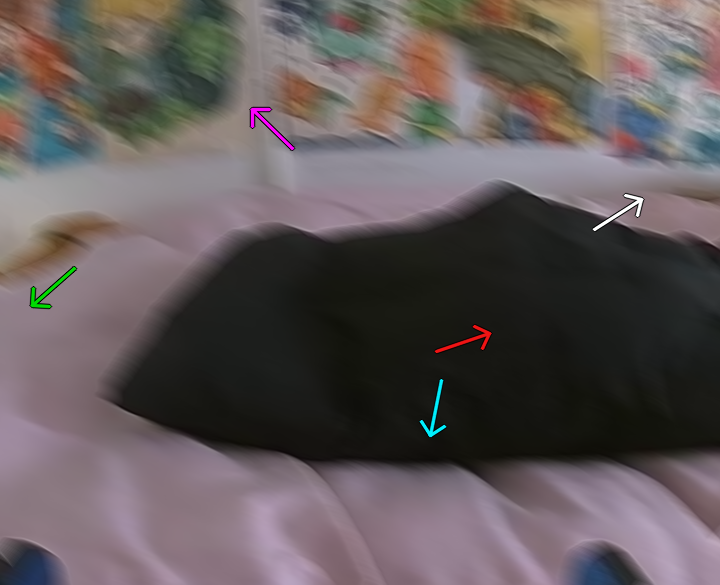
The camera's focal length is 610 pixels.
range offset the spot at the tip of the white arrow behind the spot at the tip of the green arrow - 0.408 m
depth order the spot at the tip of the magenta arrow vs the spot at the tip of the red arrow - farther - the spot at the tip of the magenta arrow
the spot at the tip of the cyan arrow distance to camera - 0.330 m
